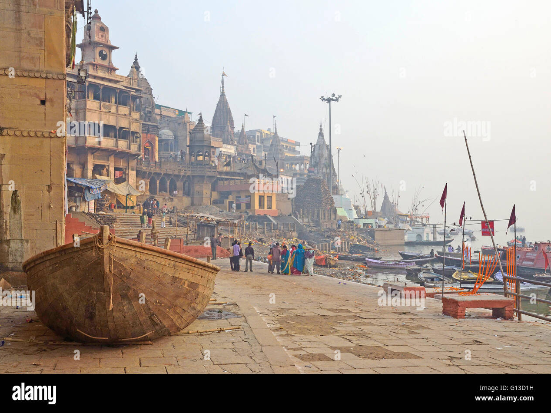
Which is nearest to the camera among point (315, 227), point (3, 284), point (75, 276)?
point (75, 276)

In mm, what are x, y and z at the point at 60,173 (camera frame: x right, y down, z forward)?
(-5689, -884, 12249)

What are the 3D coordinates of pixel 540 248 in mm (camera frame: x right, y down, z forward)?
(18702, 2941, 32888)

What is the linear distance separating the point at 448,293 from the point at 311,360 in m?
7.00

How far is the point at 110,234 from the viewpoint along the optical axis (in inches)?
241

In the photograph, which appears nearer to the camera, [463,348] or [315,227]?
[463,348]

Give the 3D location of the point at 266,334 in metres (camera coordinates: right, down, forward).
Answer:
(-0.15, 2.08, 7.53)

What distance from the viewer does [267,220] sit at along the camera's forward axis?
53933 millimetres

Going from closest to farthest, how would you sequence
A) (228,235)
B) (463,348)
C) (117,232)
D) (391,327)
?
(463,348) → (391,327) → (117,232) → (228,235)

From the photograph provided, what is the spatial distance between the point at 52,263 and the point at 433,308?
28.6ft

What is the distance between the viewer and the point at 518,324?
32.3 ft

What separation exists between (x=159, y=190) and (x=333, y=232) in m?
22.8

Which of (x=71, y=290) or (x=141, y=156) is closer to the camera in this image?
(x=71, y=290)

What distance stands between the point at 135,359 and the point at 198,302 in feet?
5.40

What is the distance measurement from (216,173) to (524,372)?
49.9 metres

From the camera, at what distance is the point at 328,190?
73.4 metres

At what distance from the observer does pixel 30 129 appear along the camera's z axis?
12011 millimetres

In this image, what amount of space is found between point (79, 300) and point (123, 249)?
2.95ft

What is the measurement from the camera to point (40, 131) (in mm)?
12075

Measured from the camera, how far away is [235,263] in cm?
1974

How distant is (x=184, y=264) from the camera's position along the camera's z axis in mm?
7031

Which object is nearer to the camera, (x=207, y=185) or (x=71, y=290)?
(x=71, y=290)

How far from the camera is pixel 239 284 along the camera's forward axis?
15166 millimetres
